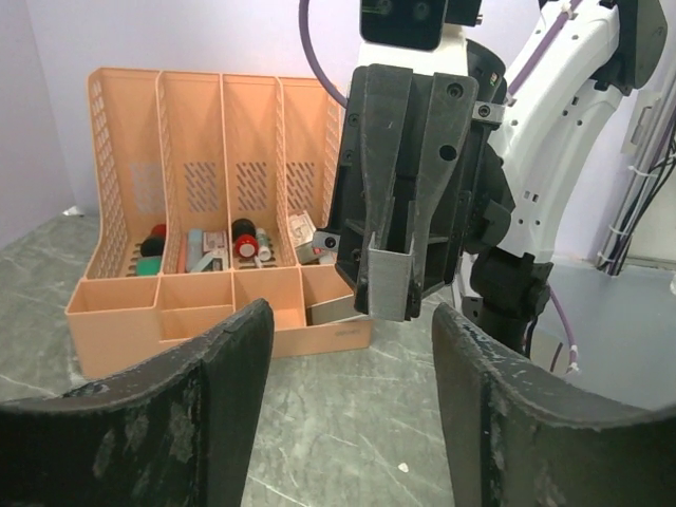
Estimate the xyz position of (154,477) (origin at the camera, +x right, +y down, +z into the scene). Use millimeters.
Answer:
(-28, 34, 71)

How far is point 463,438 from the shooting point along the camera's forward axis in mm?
98

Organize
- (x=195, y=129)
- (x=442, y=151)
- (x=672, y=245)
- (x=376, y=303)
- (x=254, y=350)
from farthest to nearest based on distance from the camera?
(x=672, y=245) > (x=195, y=129) > (x=442, y=151) > (x=376, y=303) > (x=254, y=350)

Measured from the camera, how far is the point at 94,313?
0.472 m

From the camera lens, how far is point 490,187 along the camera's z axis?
340 millimetres

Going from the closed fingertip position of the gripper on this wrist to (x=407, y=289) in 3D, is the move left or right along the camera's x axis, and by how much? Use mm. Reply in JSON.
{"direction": "right", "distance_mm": 18}

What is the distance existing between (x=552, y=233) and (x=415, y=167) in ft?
1.168

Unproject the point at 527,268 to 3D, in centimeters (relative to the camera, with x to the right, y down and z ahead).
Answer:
(20.8, 1.7, 48.3)

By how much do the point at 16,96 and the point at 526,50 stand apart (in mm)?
752

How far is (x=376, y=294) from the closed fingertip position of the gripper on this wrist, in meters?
0.010

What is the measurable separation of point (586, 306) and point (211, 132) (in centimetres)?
64.2

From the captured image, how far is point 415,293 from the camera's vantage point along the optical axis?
0.510 ft

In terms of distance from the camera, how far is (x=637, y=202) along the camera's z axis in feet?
2.384

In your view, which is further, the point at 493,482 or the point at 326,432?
the point at 326,432

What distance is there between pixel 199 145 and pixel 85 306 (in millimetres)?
310

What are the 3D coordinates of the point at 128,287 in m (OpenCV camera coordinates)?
(-0.234, 0.039, 0.528)

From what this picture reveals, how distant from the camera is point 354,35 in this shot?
0.697 metres

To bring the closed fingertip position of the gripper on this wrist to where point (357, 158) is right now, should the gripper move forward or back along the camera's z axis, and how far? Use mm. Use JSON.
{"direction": "forward", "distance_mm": 77}

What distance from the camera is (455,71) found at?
226 mm

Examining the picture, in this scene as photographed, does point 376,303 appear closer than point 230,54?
Yes

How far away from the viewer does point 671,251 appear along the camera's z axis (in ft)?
2.759

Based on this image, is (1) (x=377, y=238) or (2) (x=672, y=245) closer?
(1) (x=377, y=238)

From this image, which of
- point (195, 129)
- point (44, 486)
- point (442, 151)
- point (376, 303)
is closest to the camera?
point (44, 486)

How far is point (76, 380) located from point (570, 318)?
652mm

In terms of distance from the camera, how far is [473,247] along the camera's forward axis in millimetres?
357

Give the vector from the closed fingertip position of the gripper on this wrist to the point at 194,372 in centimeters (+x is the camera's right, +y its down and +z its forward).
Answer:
(-3.2, 0.5, -5.9)

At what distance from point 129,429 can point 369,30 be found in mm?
217
